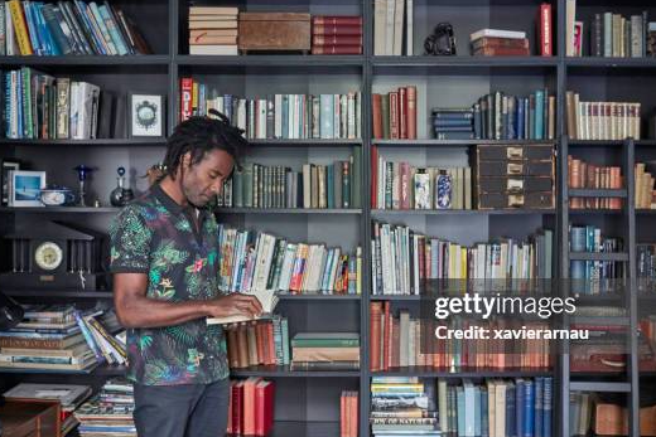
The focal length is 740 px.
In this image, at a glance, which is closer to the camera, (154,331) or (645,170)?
(154,331)

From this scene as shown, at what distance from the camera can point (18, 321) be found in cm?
302

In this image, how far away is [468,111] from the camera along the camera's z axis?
334cm

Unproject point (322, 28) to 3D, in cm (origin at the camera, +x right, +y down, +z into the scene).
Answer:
(-2, -85, 330)

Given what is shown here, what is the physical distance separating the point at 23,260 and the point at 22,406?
0.66 metres

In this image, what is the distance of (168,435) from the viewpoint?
233cm

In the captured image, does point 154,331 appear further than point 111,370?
No

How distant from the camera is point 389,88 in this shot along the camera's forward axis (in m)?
3.59

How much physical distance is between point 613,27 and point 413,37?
3.00 feet

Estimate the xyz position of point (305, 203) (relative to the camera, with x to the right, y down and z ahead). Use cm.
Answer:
(-10, -7, 335)

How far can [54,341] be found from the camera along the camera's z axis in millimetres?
3221

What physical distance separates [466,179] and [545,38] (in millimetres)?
715

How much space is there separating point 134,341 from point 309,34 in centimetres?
159

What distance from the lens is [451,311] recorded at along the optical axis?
10.9 ft

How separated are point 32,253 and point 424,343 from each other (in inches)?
70.9

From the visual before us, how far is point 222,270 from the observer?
332 centimetres

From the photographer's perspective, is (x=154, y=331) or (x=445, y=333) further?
(x=445, y=333)

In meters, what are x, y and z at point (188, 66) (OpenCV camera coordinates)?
(-0.63, -0.69, 3.37)

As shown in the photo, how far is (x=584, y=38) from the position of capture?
3478 mm

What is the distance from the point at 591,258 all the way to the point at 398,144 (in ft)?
3.21

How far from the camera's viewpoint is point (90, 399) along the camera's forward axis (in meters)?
3.41
